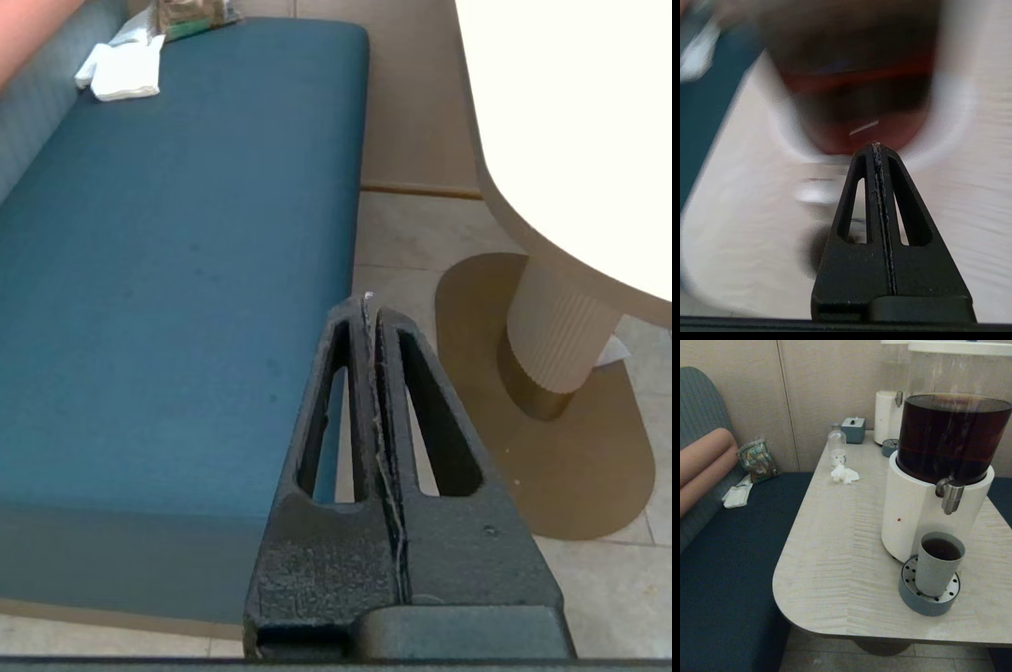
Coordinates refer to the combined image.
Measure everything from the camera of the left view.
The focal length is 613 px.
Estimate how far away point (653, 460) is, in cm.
120.1
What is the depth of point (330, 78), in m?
1.17
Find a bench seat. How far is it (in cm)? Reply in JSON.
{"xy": [160, 281], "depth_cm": 79.0}
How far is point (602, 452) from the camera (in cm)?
117.3
